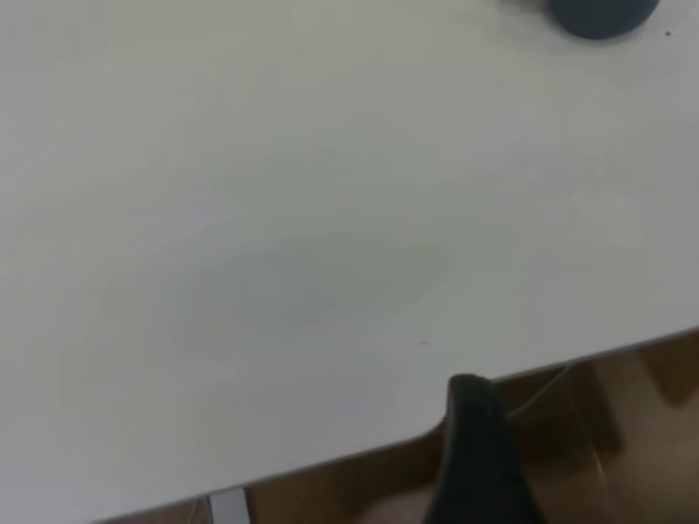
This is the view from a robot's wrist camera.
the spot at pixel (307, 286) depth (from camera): 48 cm
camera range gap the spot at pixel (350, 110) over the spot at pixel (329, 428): 8 cm
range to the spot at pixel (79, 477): 44 cm
